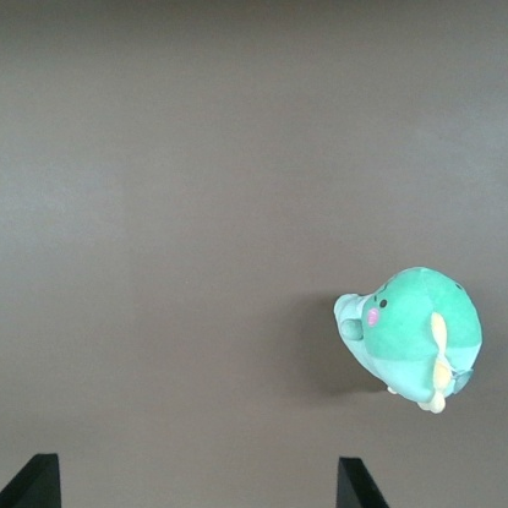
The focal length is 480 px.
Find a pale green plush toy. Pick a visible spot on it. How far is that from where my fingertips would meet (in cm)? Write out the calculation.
Where the fingertips would meet: pixel (203, 468), depth ≈ 16.4 cm
Pale green plush toy: pixel (415, 331), depth ≈ 40.8 cm
Ahead = object depth - fingertip depth = 40.8 - 16.4 = 24.4 cm
Right of the fingertips ≈ 16.7 cm
Down from the fingertips ≈ -2.9 cm
Straight-line distance = √(ahead² + right² + down²) = √(24.4² + 16.7² + (-2.9)²) = 29.7 cm
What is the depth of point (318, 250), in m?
0.58
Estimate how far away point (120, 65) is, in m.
0.57
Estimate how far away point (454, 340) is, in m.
0.40
